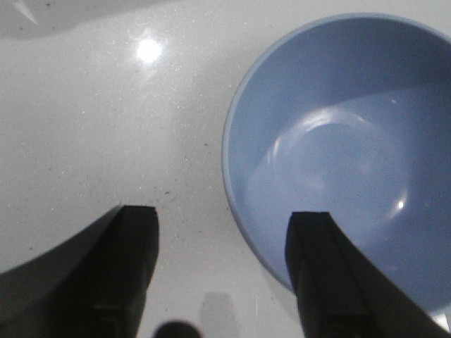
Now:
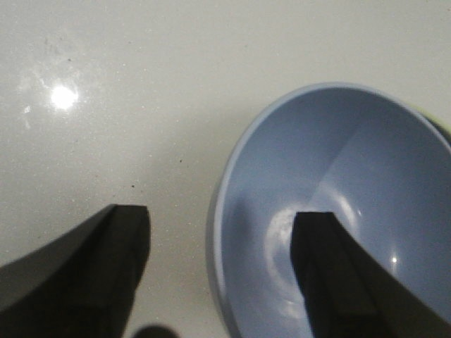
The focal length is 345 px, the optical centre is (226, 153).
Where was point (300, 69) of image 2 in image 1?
out of view
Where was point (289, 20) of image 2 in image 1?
out of view
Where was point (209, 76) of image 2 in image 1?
out of view
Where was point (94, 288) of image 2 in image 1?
on the gripper
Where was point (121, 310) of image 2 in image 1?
on the gripper
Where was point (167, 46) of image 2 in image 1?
out of view
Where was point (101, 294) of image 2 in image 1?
on the gripper
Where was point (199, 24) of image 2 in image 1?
out of view
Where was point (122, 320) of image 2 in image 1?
on the gripper
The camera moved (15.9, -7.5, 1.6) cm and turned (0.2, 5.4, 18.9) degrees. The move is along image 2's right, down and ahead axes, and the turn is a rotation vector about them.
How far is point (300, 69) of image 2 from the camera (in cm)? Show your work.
Match in image 1: out of view, so can't triangulate
Depth ≈ 22.6 cm
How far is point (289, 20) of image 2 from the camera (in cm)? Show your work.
Match in image 1: out of view, so can't triangulate
Depth ≈ 23.2 cm
